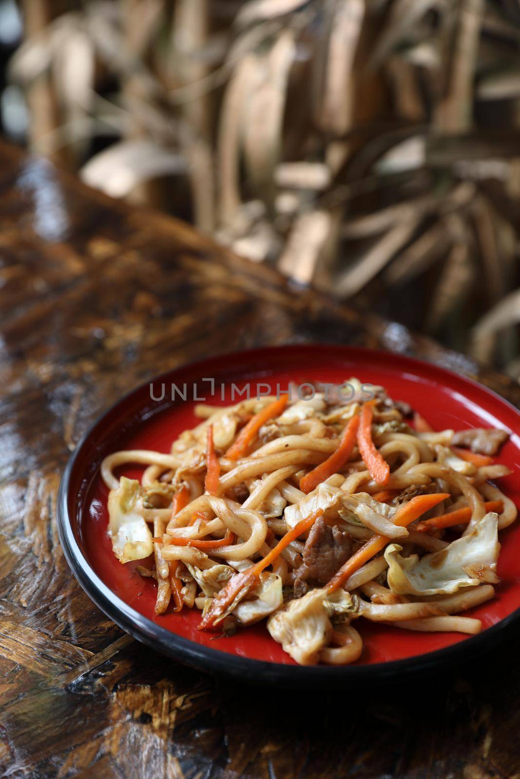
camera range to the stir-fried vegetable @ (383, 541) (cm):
50
